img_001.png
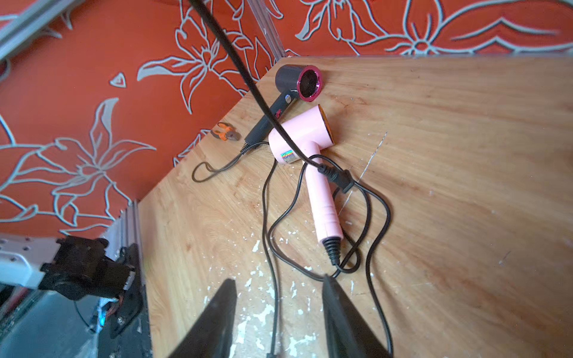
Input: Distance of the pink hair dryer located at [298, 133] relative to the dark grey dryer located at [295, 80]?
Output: 178 mm
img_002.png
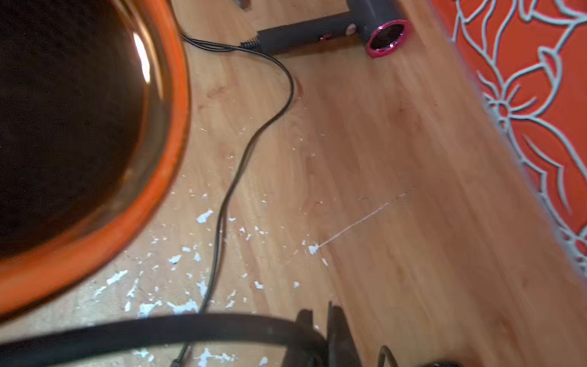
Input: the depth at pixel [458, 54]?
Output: 495 mm
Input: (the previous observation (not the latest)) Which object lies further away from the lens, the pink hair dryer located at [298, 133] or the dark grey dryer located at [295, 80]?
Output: The dark grey dryer
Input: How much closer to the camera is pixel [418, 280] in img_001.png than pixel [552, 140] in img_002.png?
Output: 187 mm
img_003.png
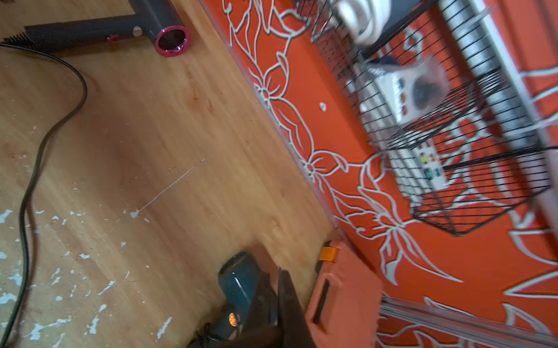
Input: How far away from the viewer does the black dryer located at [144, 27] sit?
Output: 367 mm
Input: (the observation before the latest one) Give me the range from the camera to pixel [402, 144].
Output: 428 mm
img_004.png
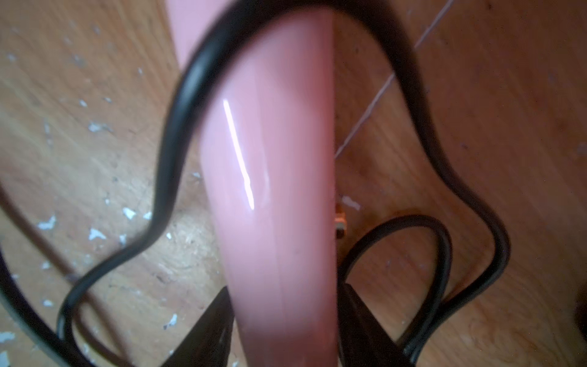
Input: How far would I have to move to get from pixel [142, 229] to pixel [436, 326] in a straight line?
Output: 153 mm
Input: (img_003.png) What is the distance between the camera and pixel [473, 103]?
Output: 296 mm
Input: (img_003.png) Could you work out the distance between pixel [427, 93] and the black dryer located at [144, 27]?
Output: 486 mm
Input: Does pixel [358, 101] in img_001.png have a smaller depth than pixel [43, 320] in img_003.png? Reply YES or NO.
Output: NO
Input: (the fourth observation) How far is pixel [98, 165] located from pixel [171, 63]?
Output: 48 mm
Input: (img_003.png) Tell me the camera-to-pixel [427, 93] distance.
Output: 247 mm
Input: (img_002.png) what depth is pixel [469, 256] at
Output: 392 mm
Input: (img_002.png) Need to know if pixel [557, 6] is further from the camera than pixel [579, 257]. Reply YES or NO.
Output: NO
